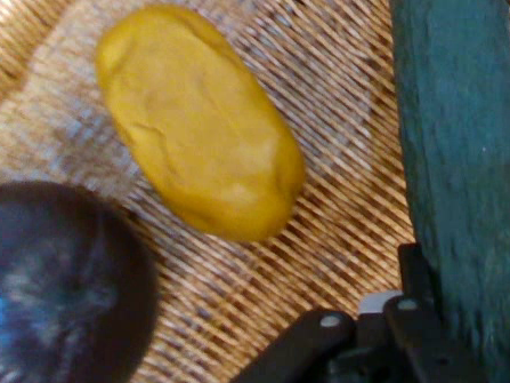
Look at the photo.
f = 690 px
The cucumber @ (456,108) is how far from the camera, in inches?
6.3 inches
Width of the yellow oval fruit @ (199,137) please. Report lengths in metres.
0.048 metres
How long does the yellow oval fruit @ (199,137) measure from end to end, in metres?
0.091 metres
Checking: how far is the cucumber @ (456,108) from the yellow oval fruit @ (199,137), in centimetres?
10.0 centimetres
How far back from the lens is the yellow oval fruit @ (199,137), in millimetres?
227 millimetres
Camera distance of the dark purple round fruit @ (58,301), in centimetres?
21.4 centimetres
